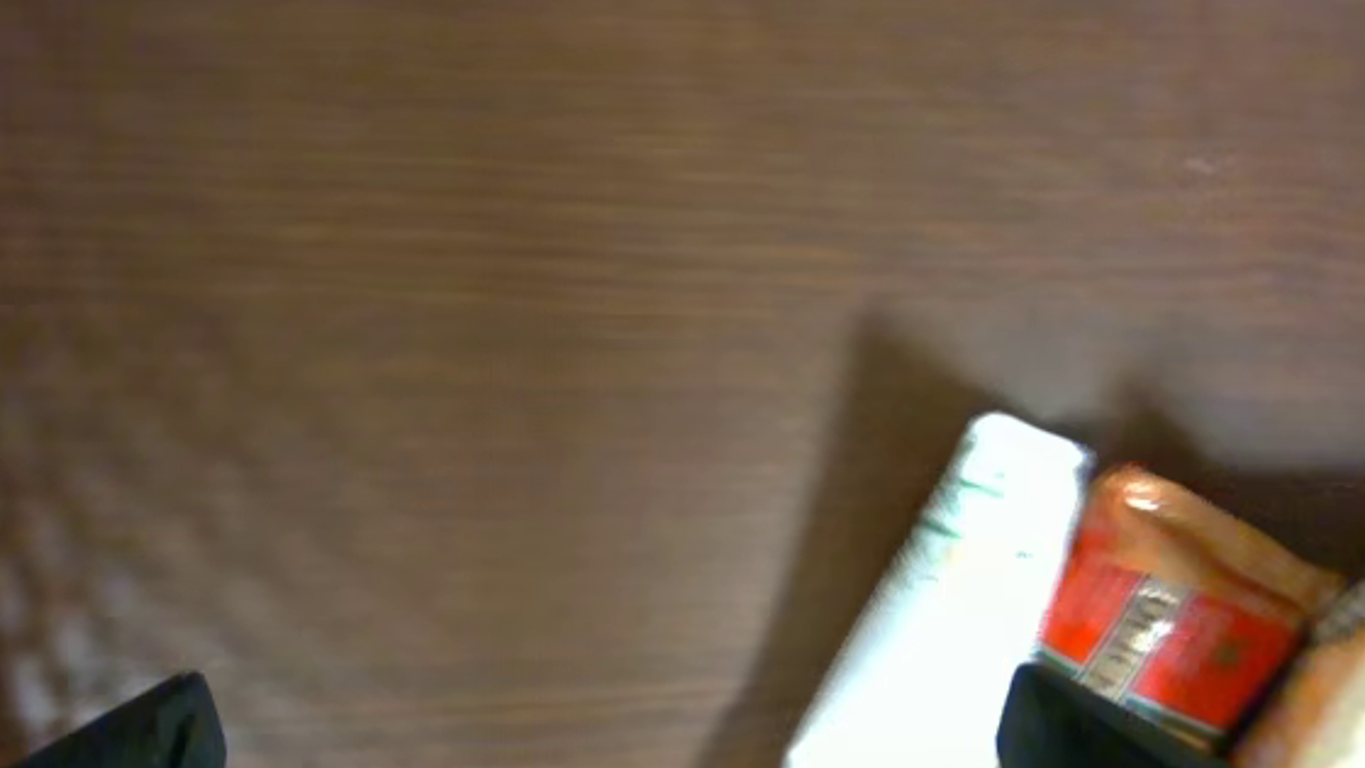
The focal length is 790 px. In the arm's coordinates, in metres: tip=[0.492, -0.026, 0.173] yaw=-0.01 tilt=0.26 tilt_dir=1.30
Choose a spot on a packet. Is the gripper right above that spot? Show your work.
Packet: pixel (1185, 600)
Where the gripper would land: (580, 424)
Error right in the picture: about 0.202 m
Error up in the picture: about -0.055 m
Picture right, in the arm's axes = (cos(yaw), sin(yaw)) = (cos(-0.01), sin(-0.01)) = (1.000, -0.010)
Picture up, in the arm's axes = (-sin(yaw), cos(yaw)) = (0.010, 1.000)
Move = error right * picture right + error up * picture up = 0.202 * (1.000, -0.010) + (-0.055) * (0.010, 1.000) = (0.201, -0.057) m
Goal = tip + move = (0.492, -0.026) + (0.201, -0.057) = (0.693, -0.083) m
Length of the move = sqrt(0.201^2 + (-0.057)^2) = 0.209 m
Lined up (within 0.02 m)? 0.209 >= 0.02, so no
